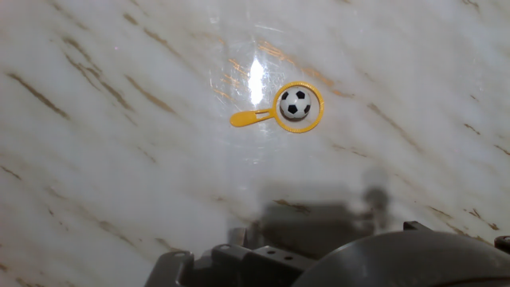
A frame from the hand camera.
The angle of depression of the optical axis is 88 deg.
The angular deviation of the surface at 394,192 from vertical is 90 deg.
